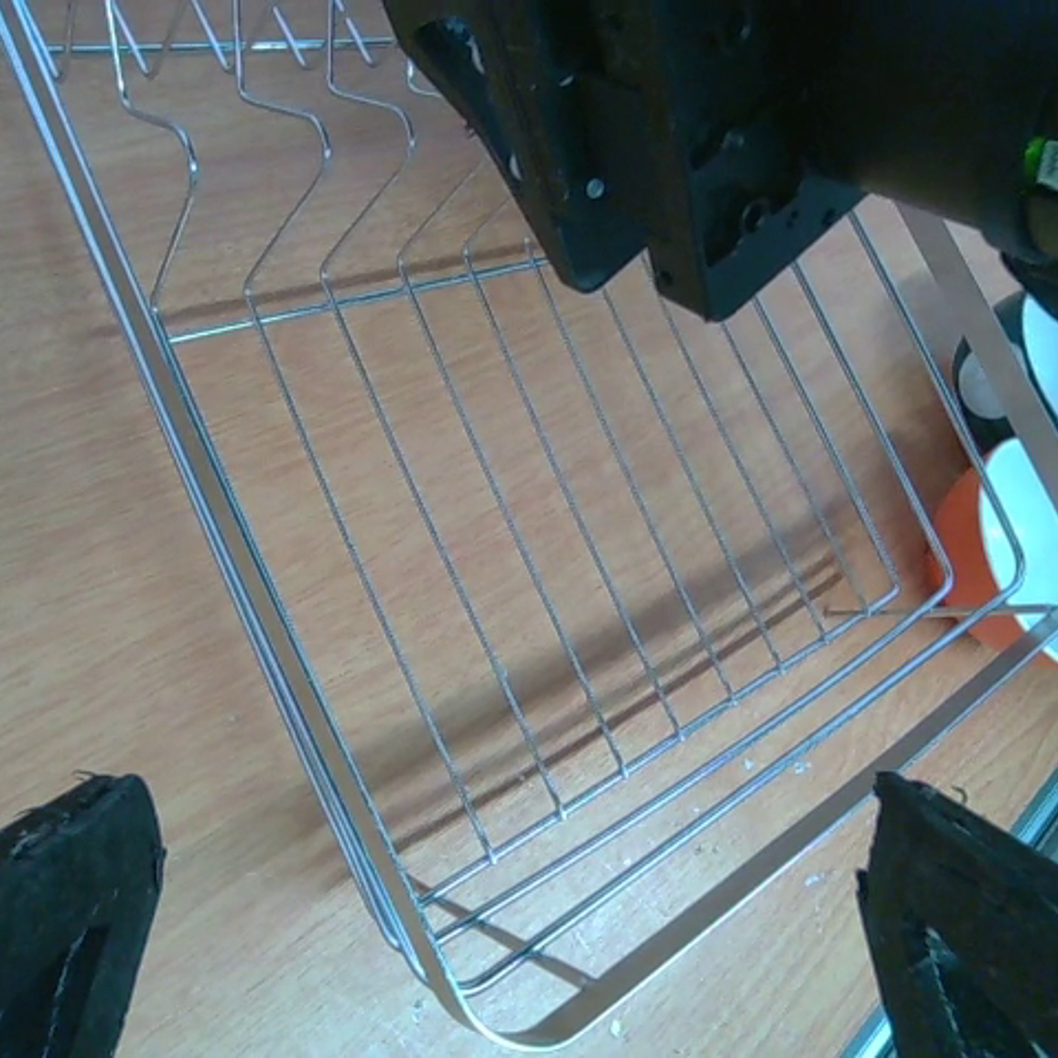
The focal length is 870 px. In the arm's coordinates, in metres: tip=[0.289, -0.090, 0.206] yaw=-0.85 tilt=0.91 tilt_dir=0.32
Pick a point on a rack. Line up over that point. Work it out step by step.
Rack: pixel (631, 530)
Where the gripper would land: (214, 838)
Error right in the image ~ 0.156 m
Error up in the image ~ 0.126 m
Image right, in the arm's axes = (cos(yaw), sin(yaw)) = (cos(-0.85), sin(-0.85)) = (0.660, -0.751)
Image up, in the arm's axes = (-sin(yaw), cos(yaw)) = (0.751, 0.660)
Move = error right * image right + error up * image up = 0.156 * (0.660, -0.751) + 0.126 * (0.751, 0.660) = (0.198, -0.034) m
Target = tip + move = (0.289, -0.090) + (0.198, -0.034) = (0.487, -0.124) m
Length of the move = sqrt(0.198**2 + (-0.034)**2) = 0.201 m
Already lined up (within 0.02 m)? 0.201 >= 0.02, so no
